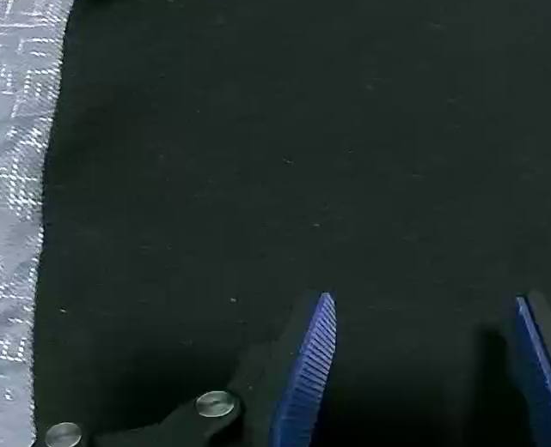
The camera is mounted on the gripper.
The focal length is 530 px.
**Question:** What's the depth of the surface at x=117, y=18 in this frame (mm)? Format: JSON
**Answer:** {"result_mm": 157}

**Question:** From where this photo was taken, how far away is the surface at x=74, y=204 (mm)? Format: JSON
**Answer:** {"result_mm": 141}

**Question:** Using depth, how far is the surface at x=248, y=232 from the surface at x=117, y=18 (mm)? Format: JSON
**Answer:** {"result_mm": 81}

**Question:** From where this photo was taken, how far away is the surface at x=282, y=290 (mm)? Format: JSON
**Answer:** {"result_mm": 139}

